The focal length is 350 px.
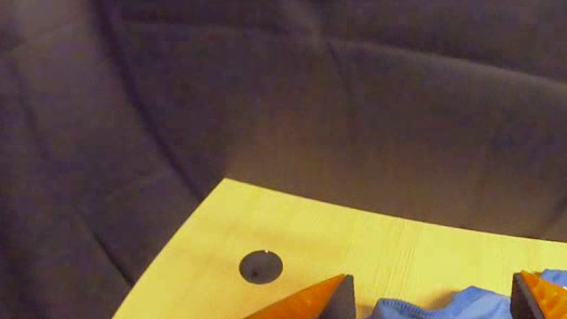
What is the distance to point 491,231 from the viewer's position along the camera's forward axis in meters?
0.414

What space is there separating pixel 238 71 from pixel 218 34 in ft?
0.183

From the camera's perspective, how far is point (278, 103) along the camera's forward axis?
0.400 meters

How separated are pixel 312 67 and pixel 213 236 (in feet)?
1.112

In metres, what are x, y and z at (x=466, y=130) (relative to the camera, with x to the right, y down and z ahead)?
(0.183, -0.035, 0.313)

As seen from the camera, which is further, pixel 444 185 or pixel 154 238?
pixel 154 238

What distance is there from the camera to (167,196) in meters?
0.698

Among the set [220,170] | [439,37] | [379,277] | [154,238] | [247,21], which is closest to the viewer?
[439,37]

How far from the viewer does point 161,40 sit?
0.411 metres

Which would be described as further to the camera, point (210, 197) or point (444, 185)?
point (210, 197)

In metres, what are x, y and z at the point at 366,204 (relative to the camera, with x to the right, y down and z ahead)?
(0.116, 0.073, 0.477)

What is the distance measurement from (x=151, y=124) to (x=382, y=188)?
0.387 m

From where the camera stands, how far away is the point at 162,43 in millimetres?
413

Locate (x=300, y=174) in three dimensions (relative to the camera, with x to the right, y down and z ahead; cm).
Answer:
(2.4, 2.3, 47.9)

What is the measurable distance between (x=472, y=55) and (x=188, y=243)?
49.4 centimetres

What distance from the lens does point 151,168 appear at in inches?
25.45

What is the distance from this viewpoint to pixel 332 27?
30.3 centimetres

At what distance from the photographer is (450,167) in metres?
0.354

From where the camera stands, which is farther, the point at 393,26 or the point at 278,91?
the point at 278,91

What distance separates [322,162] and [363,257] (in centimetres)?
15.8

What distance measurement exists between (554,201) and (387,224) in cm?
24.0

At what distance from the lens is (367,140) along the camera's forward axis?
38.1 cm

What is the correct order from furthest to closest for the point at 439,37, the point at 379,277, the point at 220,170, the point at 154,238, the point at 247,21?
the point at 154,238 > the point at 220,170 > the point at 379,277 > the point at 247,21 > the point at 439,37
